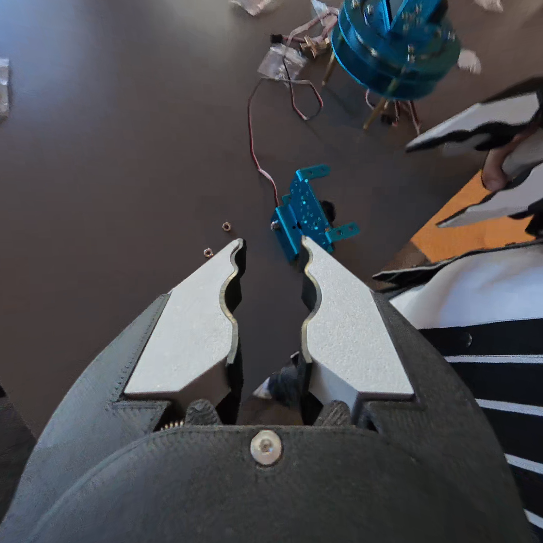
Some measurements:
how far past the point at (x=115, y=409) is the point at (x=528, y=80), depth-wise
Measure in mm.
152

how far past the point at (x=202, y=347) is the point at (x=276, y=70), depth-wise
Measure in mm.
209

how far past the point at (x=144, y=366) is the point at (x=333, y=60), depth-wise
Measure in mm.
201

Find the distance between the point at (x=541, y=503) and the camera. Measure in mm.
160

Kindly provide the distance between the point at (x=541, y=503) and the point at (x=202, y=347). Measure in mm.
231

